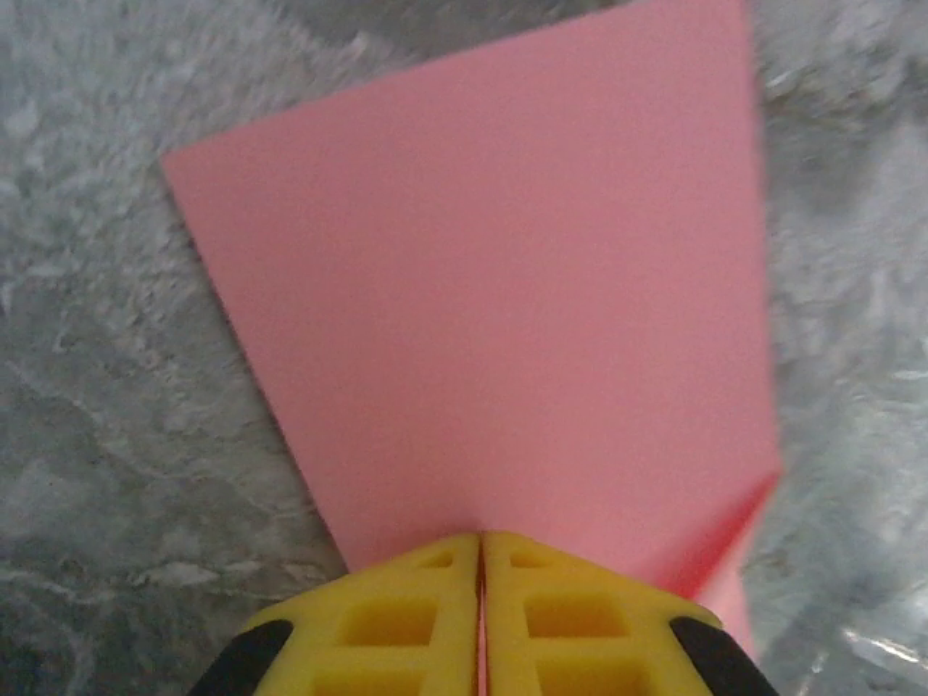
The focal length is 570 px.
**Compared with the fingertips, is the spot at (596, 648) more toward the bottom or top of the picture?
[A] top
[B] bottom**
[B] bottom

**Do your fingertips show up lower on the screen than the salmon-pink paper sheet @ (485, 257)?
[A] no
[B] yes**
[B] yes

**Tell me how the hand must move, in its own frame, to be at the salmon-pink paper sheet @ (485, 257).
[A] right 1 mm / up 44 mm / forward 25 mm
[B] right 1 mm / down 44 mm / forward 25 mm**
[A] right 1 mm / up 44 mm / forward 25 mm

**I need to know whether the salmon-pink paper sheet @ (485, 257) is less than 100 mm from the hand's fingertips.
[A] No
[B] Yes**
[B] Yes

